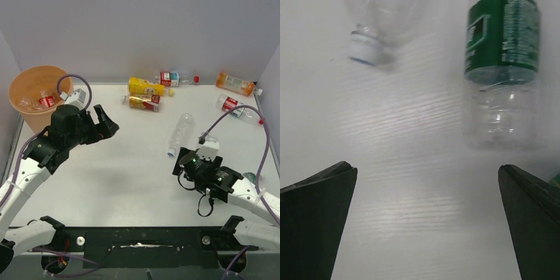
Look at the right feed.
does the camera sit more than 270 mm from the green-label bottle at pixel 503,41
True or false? false
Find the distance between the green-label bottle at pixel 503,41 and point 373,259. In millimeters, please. 246 mm
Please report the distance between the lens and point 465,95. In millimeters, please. 251 mm
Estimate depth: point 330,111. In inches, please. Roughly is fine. 11 in
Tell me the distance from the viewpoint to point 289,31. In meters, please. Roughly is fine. 0.29 m
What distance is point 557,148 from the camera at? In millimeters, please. 235 mm
